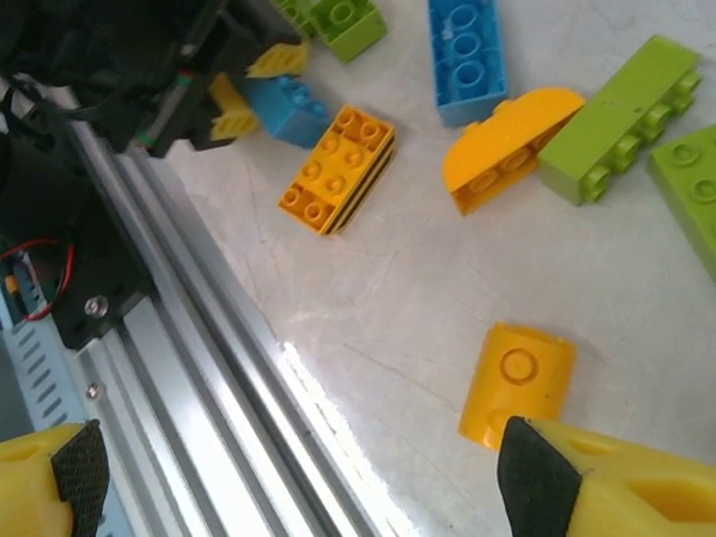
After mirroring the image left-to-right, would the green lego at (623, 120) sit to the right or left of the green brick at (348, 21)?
Left
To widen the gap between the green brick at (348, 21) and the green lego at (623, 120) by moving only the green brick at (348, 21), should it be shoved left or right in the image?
Left
